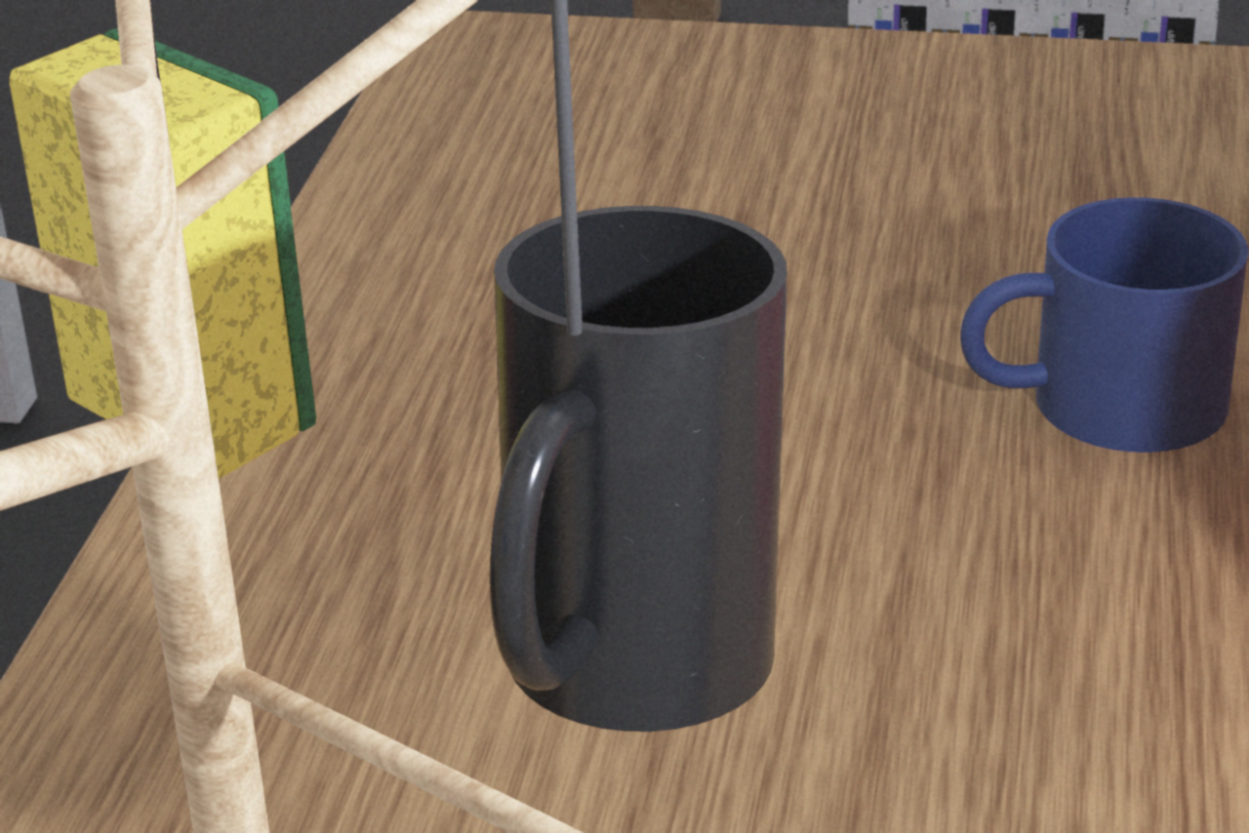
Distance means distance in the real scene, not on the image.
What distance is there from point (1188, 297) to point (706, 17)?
2719 millimetres

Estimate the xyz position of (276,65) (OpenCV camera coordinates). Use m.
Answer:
(-0.508, -0.512, 3.596)

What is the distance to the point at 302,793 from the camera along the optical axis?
2.794ft

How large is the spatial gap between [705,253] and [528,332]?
6.4 cm

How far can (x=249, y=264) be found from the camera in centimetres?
70.0

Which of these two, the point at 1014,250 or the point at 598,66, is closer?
the point at 1014,250

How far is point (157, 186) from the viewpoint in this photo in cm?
46.7

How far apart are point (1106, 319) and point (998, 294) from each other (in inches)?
1.77

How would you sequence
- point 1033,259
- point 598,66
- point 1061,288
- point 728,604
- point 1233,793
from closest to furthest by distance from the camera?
point 728,604
point 1233,793
point 1061,288
point 1033,259
point 598,66

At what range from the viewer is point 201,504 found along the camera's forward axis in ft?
1.66

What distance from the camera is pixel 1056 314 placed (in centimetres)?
100.6

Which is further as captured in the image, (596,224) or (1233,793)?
(1233,793)

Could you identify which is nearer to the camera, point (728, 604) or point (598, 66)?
point (728, 604)

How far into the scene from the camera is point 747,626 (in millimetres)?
591

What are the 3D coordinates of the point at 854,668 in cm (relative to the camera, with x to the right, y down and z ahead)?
(8.4, 9.2, 90.0)

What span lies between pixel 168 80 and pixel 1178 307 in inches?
17.74

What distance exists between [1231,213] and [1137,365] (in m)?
0.22

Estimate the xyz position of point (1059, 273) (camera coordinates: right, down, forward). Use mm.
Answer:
(176, -58, 995)

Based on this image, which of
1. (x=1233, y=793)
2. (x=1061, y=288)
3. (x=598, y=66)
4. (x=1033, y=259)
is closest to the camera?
(x=1233, y=793)

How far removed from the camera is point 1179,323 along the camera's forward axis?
3.211ft

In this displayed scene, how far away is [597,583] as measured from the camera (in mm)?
573

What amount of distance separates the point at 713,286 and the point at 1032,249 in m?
0.58

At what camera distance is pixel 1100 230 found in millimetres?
1041
